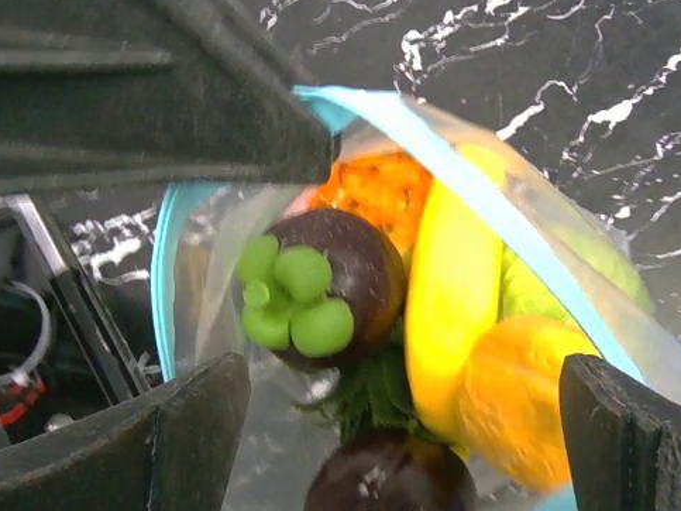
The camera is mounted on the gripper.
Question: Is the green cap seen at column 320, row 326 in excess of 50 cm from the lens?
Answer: nope

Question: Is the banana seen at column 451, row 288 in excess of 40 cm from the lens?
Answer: nope

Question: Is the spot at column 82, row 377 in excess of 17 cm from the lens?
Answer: yep

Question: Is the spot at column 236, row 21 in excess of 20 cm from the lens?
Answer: nope

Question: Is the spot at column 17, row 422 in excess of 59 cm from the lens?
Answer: nope

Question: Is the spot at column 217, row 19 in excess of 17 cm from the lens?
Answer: nope

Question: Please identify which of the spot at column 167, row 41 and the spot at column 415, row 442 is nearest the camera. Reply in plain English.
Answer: The spot at column 167, row 41, by the look of it.

